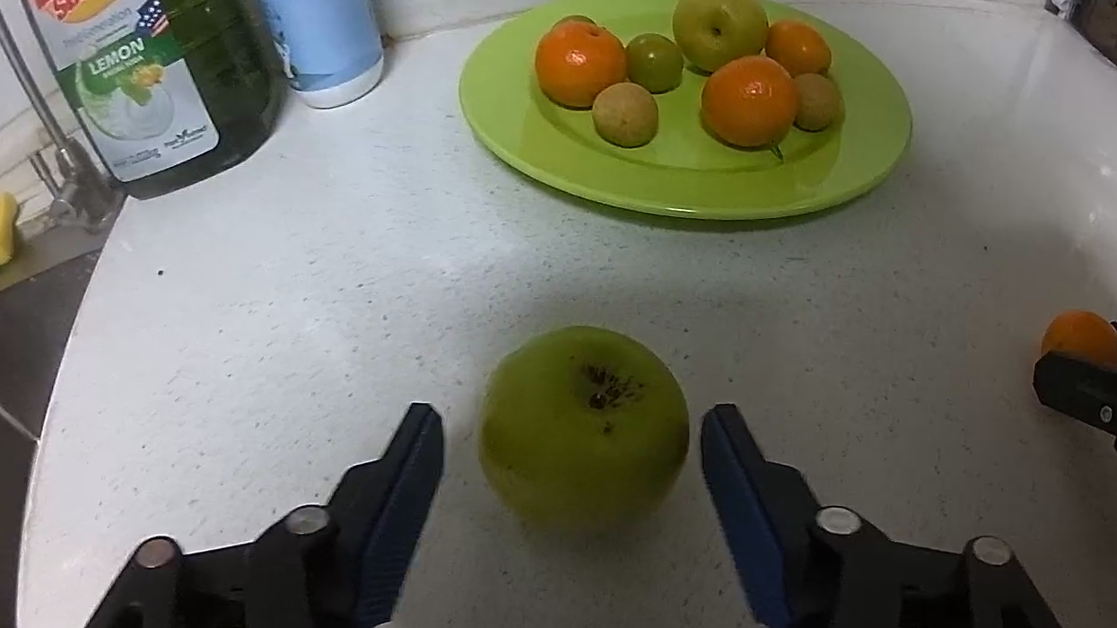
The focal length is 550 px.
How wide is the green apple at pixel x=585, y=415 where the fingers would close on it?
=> 4.3 centimetres or so.
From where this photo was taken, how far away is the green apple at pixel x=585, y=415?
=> About 10.4 centimetres from the camera.
